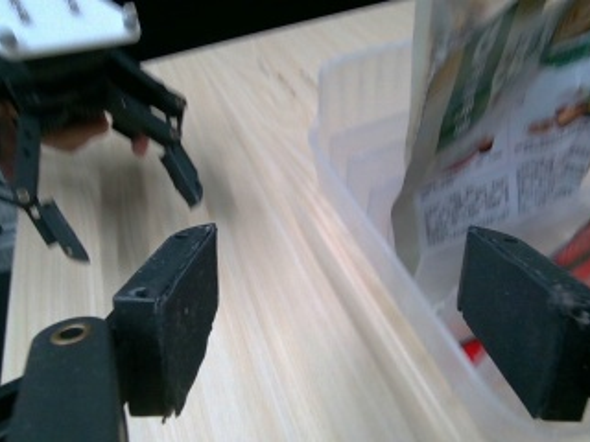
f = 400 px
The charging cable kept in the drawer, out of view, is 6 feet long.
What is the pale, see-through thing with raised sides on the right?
It is a translucent white plastic bin.

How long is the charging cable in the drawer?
The charging cable is 6 feet long.

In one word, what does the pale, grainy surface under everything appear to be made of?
Wood.

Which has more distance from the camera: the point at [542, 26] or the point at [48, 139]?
point at [48, 139]

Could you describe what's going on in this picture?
A camera looks down past two black gripper fingers at a light wooden tabletop. On the right, a translucent white bin holds a printed packet and some red items. At the upper left is another black jointed gripper with a white top.

